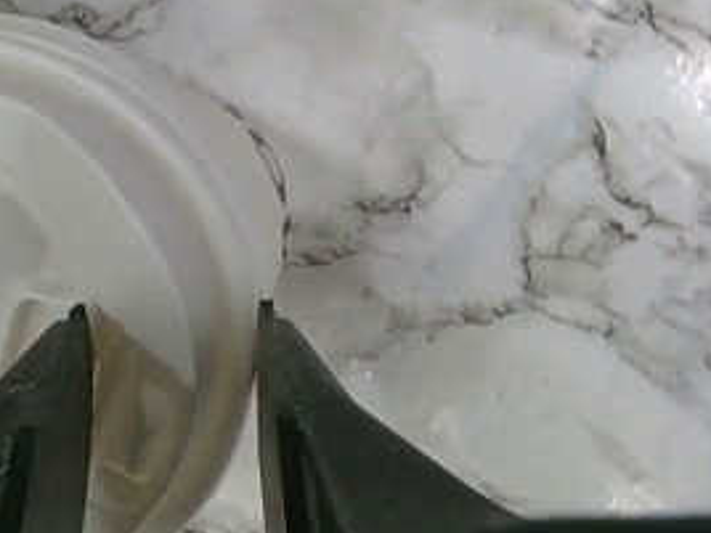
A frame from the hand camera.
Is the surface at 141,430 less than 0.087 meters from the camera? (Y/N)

N

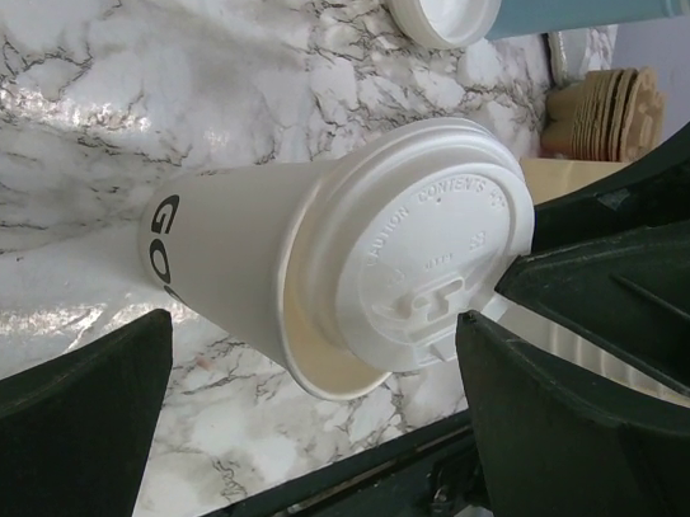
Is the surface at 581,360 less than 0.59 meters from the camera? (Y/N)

Y

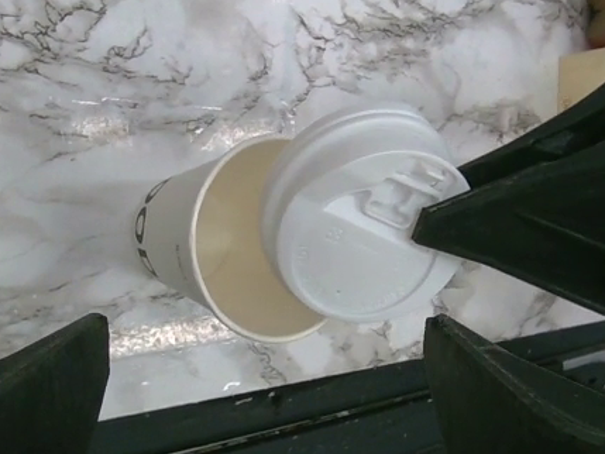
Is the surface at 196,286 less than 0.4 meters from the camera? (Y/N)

Y

